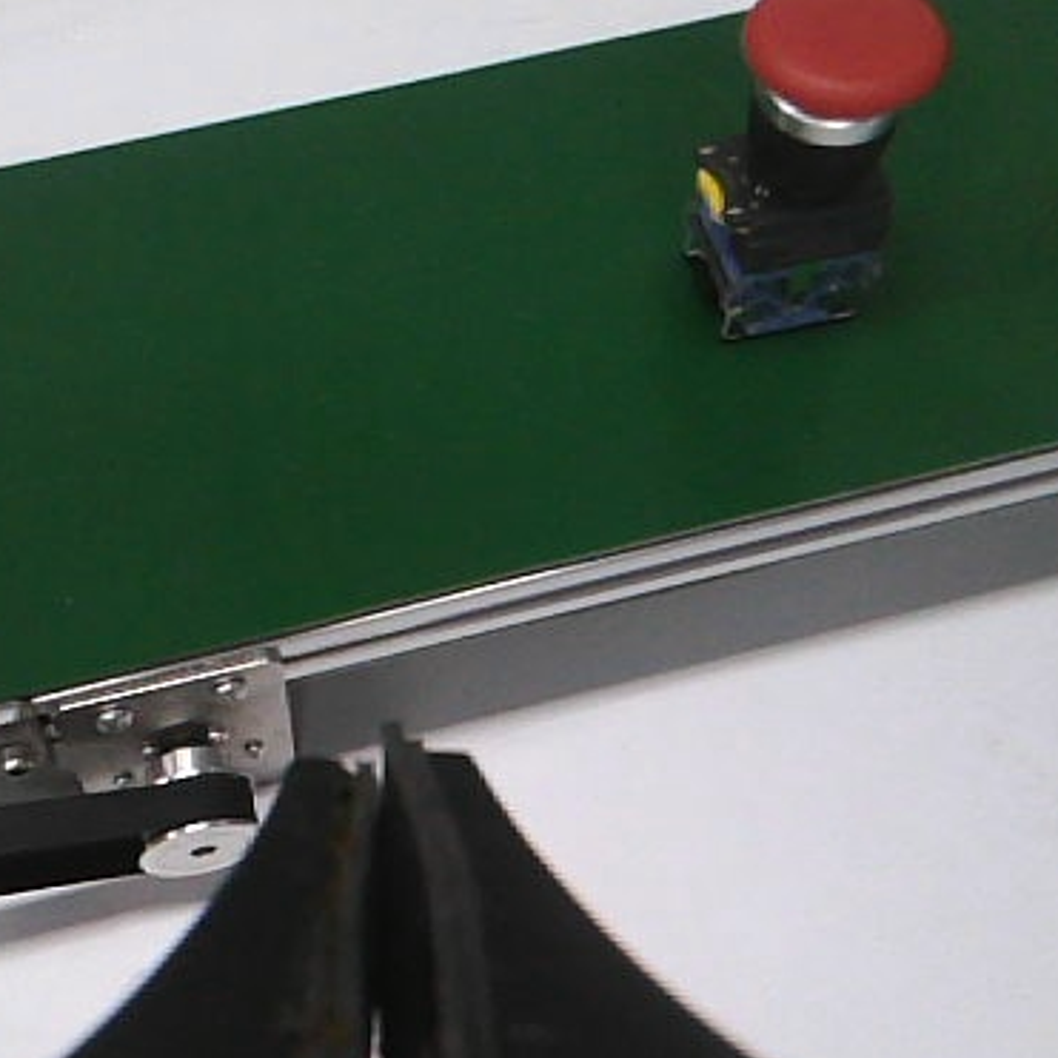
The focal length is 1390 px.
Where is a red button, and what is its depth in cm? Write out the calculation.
Position in the image: (848, 47)
Endpoints: (745, 44), (948, 44)
Apparent size = 948 − 745 = 203 px
Physical size ≈ 3.8 cm
Distance from the camera = focal length × physical size ÷ apparent size = 1390 × 3.8 ÷ 203 = 26.0 cm
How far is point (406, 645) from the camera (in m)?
0.307
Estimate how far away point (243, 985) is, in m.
0.073
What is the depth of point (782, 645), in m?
0.366
